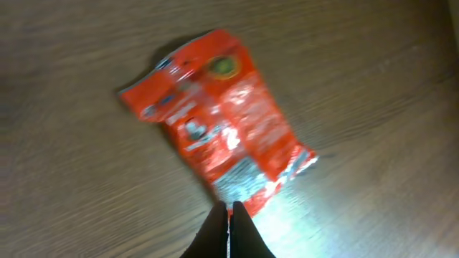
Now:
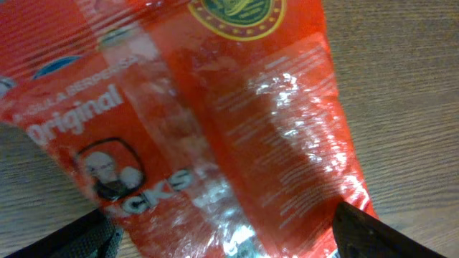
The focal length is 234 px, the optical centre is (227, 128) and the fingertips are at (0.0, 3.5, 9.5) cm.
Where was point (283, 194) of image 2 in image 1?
[259, 134]
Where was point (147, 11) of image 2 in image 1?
[192, 75]
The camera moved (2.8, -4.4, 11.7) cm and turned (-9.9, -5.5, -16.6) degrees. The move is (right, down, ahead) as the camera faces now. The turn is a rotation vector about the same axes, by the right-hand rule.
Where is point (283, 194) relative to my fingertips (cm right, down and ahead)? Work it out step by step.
Match in image 1: (259, 134)
Lens distortion: small
With the camera's turn undone = (259, 134) rotated by (9.9, 5.5, 16.6) degrees = (285, 106)
Shift in y = 106 - 194 = -88 px
Pixels from centre = 106 - 128 = -22 px
Depth = (focal length · move down - pixels from centre · move ahead) / shift = (234 · (-4.4) - (-22) · 11.7) / (-88) = (-1029.6 - (-257.4)) / (-88) = -772.2 / (-88) = 8.8 cm
Right of the camera = (x - centre x) · depth / focal length = (283 - 227) · 8.8 / 234 = 2.1 cm
Down from the camera = (y - centre y) · depth / focal length = (194 - 128) · 8.8 / 234 = 2.5 cm
From the fingertips = (right, down, depth) - fingertips = (2.1, 2.5, 8.8) - (0.0, 3.5, 9.5) = (2.1, -1.0, -0.7) cm
Between the fingers? maybe
